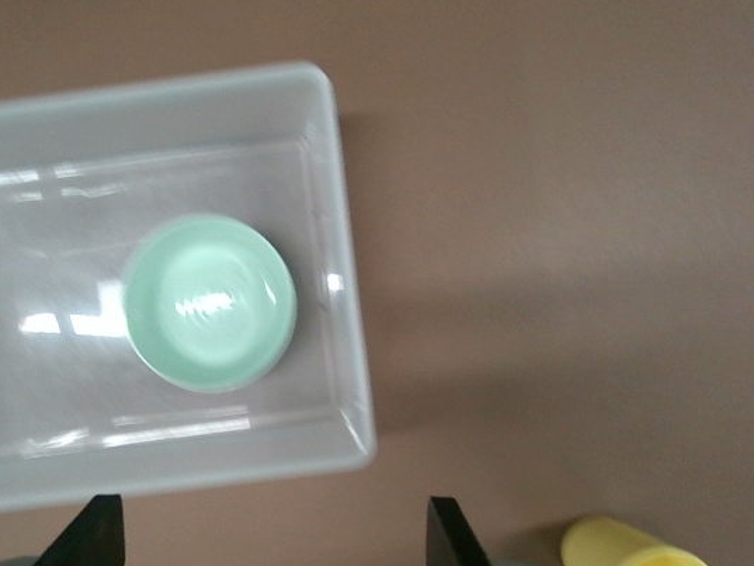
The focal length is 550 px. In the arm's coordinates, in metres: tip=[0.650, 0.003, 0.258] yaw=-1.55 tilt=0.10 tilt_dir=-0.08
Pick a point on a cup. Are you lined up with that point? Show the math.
Cup: pixel (608, 555)
Going straight down, the gripper lands at: (293, 408)
Error right in the image ≈ 0.214 m
Error up in the image ≈ -0.096 m
Image right, in the arm's axes = (cos(yaw), sin(yaw)) = (cos(-1.55), sin(-1.55)) = (0.021, -1.000)
Image up, in the arm's axes = (-sin(yaw), cos(yaw)) = (1.000, 0.021)
Move = error right · image right + error up · image up = 0.214 · (0.021, -1.000) + (-0.096) · (1.000, 0.021) = (-0.092, -0.216) m
Goal = tip + move = (0.650, 0.003) + (-0.092, -0.216) = (0.558, -0.213) m
Length of the move = √((-0.092)² + (-0.216)²) = 0.235 m
Lined up (within 0.02 m)? 0.235 ≥ 0.02, so no
